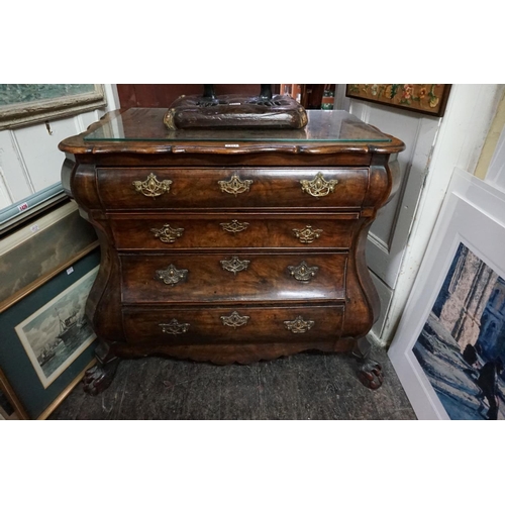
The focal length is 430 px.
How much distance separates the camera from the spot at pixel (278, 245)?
1221mm

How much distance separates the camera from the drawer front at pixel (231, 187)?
1105mm

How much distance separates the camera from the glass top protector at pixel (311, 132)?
1163mm

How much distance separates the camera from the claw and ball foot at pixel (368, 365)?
1494mm

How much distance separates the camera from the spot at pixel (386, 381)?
1559mm

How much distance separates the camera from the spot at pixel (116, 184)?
1103mm

